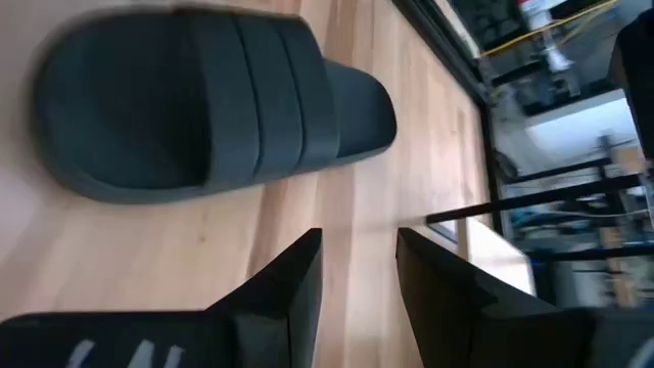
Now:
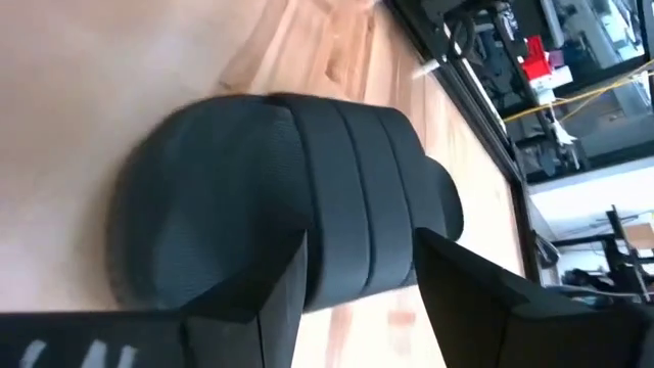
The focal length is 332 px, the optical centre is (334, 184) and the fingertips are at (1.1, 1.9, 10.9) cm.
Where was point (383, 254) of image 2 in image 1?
[272, 138]
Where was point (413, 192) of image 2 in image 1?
[305, 89]
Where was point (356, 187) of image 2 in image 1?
[243, 82]
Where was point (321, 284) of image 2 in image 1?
[214, 160]
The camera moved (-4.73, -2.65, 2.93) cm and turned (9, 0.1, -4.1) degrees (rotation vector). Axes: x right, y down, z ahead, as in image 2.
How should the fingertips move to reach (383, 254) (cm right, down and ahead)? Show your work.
In image 1: (272, 138)
Lens distortion: small
Corrected for the turn = (272, 138) rotated by (-9, -0.1, 4.1) degrees = (274, 186)
Parallax in x = 274 - 383 = -109 px
Pixels from centre = 274 - 334 = -60 px
Depth = (focal length * move right - pixels from centre * move ahead) / parallax = (332 * (-4.73) - (-60) * 2.93) / (-109) = (-1570.36 - (-175.8)) / (-109) = -1394.56 / (-109) = 12.8 cm
Right of the camera = (x - centre x) * depth / focal length = (383 - 334) * 12.8 / 332 = 1.9 cm
Down from the camera = (y - centre y) * depth / focal length = (254 - 184) * 12.8 / 332 = 2.7 cm
From the fingertips = (right, down, depth) - fingertips = (1.9, 2.7, 12.8) - (1.1, 1.9, 10.9) = (0.8, 0.8, 1.9) cm
Between the fingers? maybe
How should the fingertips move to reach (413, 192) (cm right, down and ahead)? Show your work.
In image 1: (305, 89)
Lens distortion: small
Corrected for the turn = (305, 89) rotated by (-9, -0.1, 4.1) degrees = (310, 142)
Parallax in x = 310 - 413 = -103 px
Pixels from centre = 310 - 334 = -24 px
Depth = (focal length * move right - pixels from centre * move ahead) / parallax = (332 * (-4.73) - (-24) * 2.93) / (-103) = (-1570.36 - (-70.32)) / (-103) = -1500.04 / (-103) = 14.6 cm
Right of the camera = (x - centre x) * depth / focal length = (413 - 334) * 14.6 / 332 = 3.5 cm
Down from the camera = (y - centre y) * depth / focal length = (192 - 184) * 14.6 / 332 = 0.4 cm
From the fingertips = (right, down, depth) - fingertips = (3.5, 0.4, 14.6) - (1.1, 1.9, 10.9) = (2.4, -1.5, 3.7) cm
Between the fingers? no
